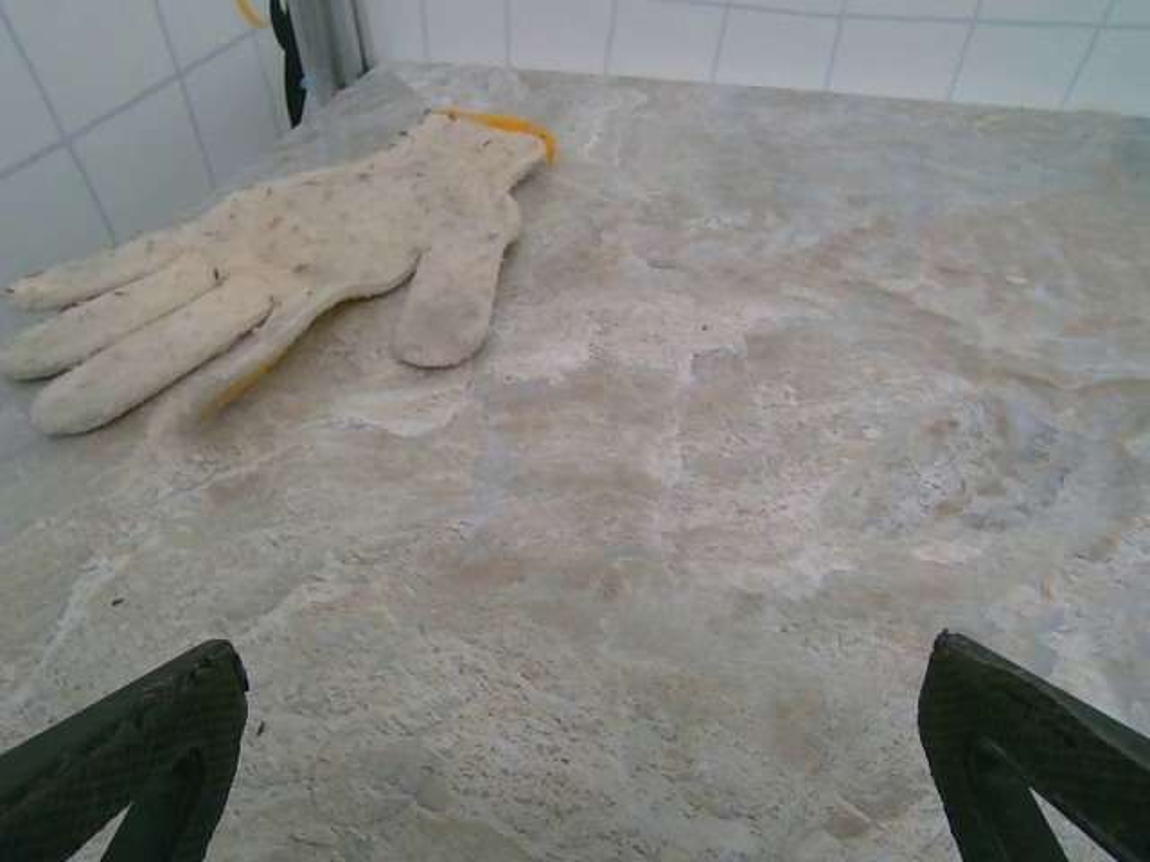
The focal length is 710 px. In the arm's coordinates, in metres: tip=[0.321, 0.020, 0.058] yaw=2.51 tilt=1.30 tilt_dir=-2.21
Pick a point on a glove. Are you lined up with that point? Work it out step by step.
Glove: pixel (238, 279)
Where the gripper would land if lowered straight down: (575, 820)
Gap right in the picture ~ -0.123 m
Gap up in the picture ~ 0.178 m
Picture right, in the arm's axes = (cos(yaw), sin(yaw)) = (cos(2.51), sin(2.51)) = (-0.807, 0.590)
Picture up, in the arm's axes = (-sin(yaw), cos(yaw)) = (-0.590, -0.807)
Move = gap right * picture right + gap up * picture up = -0.123 * (-0.807, 0.590) + 0.178 * (-0.590, -0.807) = (-0.006, -0.216) m
New position = tip + move = (0.321, 0.020) + (-0.006, -0.216) = (0.315, -0.196) m
Distance to move = sqrt((-0.006)**2 + (-0.216)**2) = 0.216 m
Lined up (within 0.02 m)? 0.216 >= 0.02, so no
